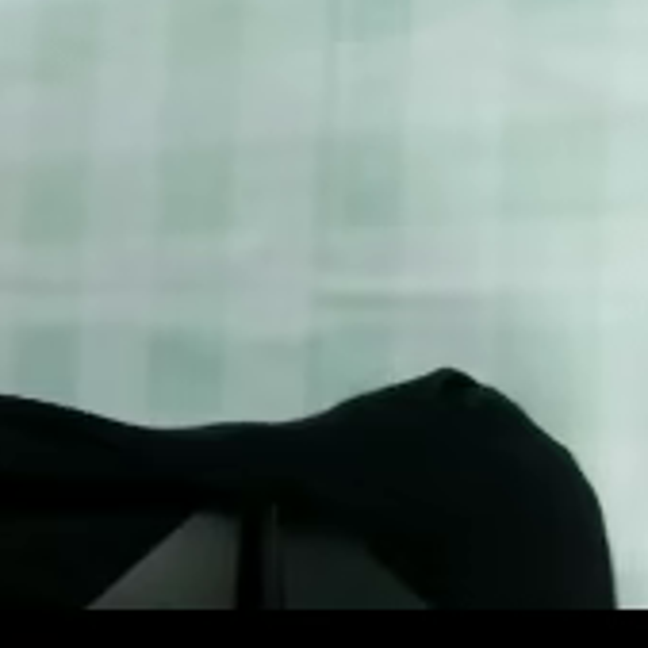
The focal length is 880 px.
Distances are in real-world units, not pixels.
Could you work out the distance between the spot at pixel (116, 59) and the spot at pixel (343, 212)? 6 inches
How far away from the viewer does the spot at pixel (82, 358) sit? 17 inches
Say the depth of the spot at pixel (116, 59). 17 inches
